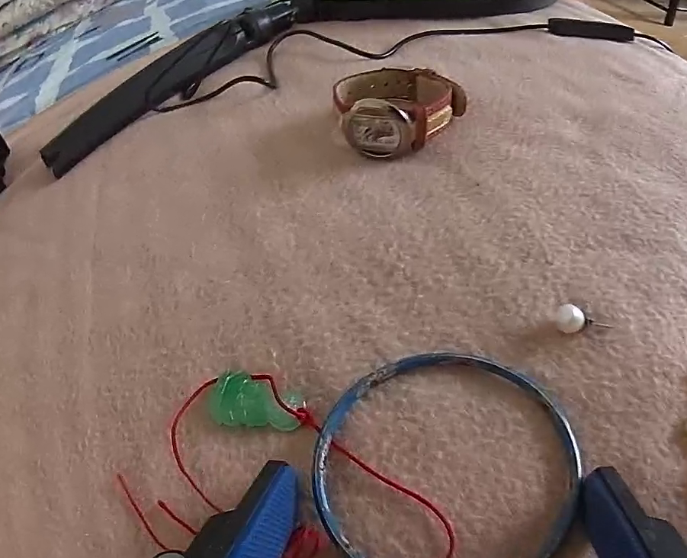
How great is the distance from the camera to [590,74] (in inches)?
9.44

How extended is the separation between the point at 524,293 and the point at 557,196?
2.11 inches

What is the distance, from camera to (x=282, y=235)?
0.18 m

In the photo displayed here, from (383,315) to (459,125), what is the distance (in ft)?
0.38

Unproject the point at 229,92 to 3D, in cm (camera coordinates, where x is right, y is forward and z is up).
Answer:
(-7.5, 27.4, 11.7)

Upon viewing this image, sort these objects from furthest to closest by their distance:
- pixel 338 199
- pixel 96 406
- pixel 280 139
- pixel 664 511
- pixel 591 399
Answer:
pixel 280 139 → pixel 338 199 → pixel 96 406 → pixel 591 399 → pixel 664 511

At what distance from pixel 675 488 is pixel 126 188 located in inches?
10.27

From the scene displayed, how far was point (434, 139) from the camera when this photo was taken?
0.20 m

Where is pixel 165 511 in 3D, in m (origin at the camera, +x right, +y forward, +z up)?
(-0.054, 0.115, -0.062)

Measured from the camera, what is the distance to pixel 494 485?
0.10 m

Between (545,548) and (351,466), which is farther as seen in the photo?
(351,466)

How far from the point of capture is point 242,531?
0.08 meters

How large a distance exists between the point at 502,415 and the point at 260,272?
0.313 ft

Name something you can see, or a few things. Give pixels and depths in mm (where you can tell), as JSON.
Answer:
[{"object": "loose pearl", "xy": [569, 319], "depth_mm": 128}, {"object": "red cord", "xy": [393, 478]}, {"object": "brown watch", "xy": [396, 112], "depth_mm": 190}, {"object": "blue bangle", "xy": [446, 474]}, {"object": "green pendant", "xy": [248, 402], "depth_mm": 132}]

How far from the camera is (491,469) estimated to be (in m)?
0.11

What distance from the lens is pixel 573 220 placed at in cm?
16.0

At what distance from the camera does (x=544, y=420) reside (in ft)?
0.37

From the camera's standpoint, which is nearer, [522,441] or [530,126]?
[522,441]
